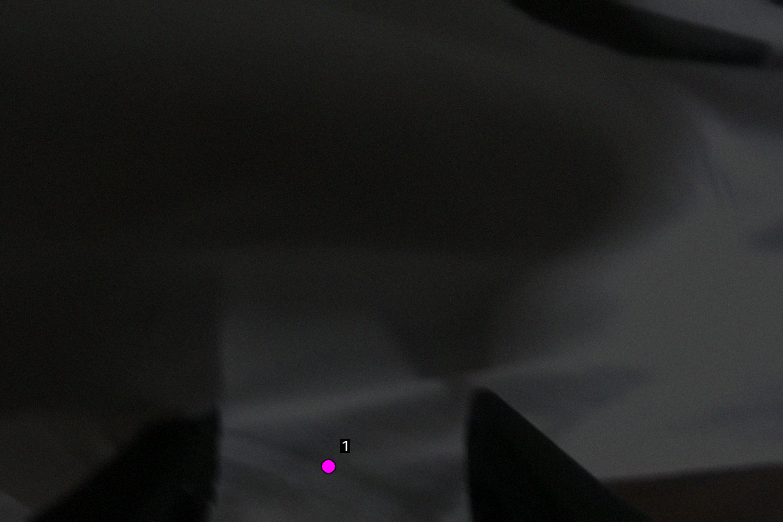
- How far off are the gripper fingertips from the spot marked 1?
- 0.9 inches
